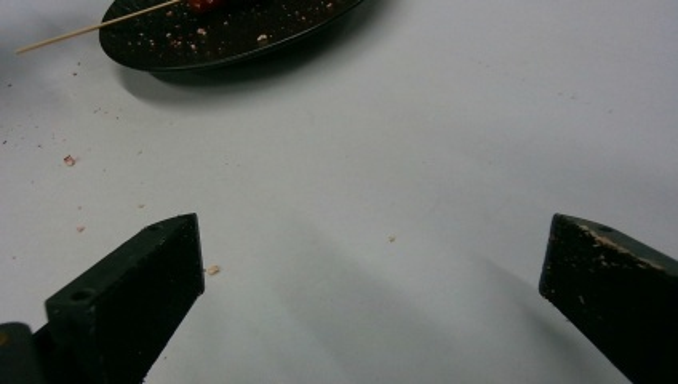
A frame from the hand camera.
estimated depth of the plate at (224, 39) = 21.3cm
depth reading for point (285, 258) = 13.1cm
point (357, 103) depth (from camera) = 17.5cm
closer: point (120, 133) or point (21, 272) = point (21, 272)
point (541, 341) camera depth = 9.9cm
